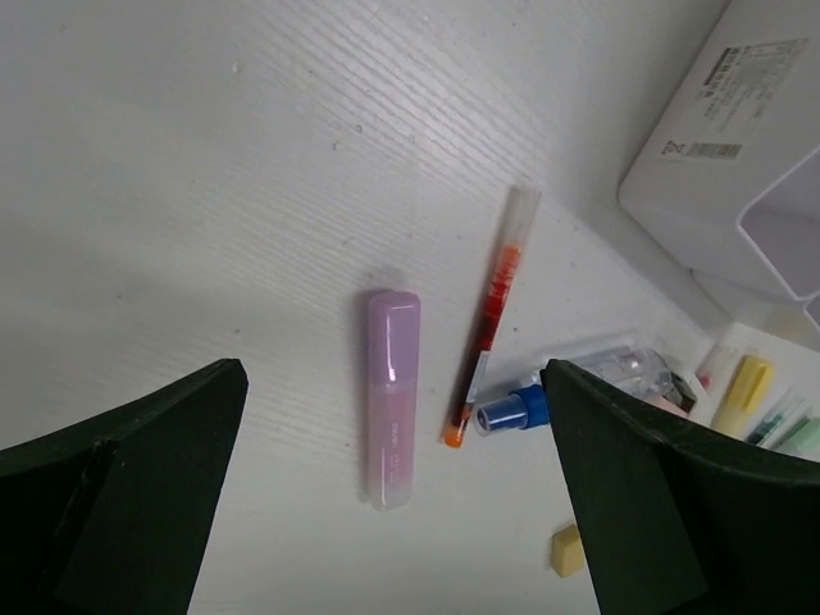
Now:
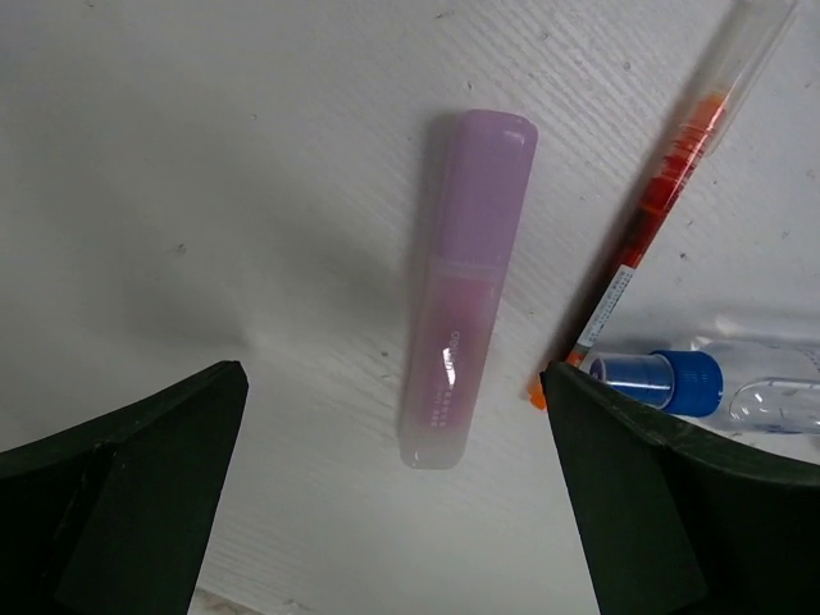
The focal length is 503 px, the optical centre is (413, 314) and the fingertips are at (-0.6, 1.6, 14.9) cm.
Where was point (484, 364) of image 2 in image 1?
[414, 434]
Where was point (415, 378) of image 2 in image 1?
[373, 457]
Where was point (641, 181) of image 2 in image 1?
[481, 298]
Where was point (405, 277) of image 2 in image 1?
[349, 390]
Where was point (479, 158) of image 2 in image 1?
[390, 325]
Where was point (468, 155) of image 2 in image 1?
[383, 325]
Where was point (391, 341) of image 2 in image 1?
[349, 435]
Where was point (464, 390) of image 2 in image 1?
[406, 454]
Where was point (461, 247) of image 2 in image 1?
[389, 376]
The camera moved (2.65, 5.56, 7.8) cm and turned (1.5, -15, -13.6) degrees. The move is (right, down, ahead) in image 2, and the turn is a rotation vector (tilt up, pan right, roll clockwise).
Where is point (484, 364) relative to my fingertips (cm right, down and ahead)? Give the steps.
Match in image 1: (414, 434)
Lens distortion: small
Without the rotation = (414, 434) rotated by (-1.5, 15, 13.6) degrees = (517, 464)
Shift in y = 464 − 364 = 100 px
Pixels from centre = 464 − 314 = 150 px
Depth = (focal length × move down − pixels from centre × move ahead) / shift = (503 × 5.56 − 150 × 7.8) / 100 = (2796.68 − 1170) / 100 = 1626.68 / 100 = 16.3 cm
Right of the camera = (x − centre x) × depth / focal length = (484 − 413) × 16.3 / 503 = 2.3 cm
Down from the camera = (y − centre y) × depth / focal length = (364 − 314) × 16.3 / 503 = 1.6 cm
From the fingertips = (right, down, depth) − fingertips = (2.3, 1.6, 16.3) − (-0.6, 1.6, 14.9) = (2.9, 0.0, 1.4) cm
Would the fingertips close on that exact spot? maybe
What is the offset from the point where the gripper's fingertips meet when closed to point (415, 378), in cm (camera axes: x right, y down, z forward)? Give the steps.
Match in image 1: (373, 457)
Lens distortion: small
Without the rotation = (373, 457) rotated by (-1.5, 15, 13.6) degrees = (470, 474)
Shift in y = 474 − 378 = 96 px
Pixels from centre = 474 − 314 = 160 px
Depth = (focal length × move down − pixels from centre × move ahead) / shift = (503 × 5.56 − 160 × 7.8) / 96 = (2796.68 − 1248) / 96 = 1548.68 / 96 = 16.1 cm
Right of the camera = (x − centre x) × depth / focal length = (415 − 413) × 16.1 / 503 = 0.1 cm
Down from the camera = (y − centre y) × depth / focal length = (378 − 314) × 16.1 / 503 = 2.0 cm
From the fingertips = (right, down, depth) − fingertips = (0.1, 2.0, 16.1) − (-0.6, 1.6, 14.9) = (0.7, 0.4, 1.2) cm
Would the fingertips close on that exact spot? maybe
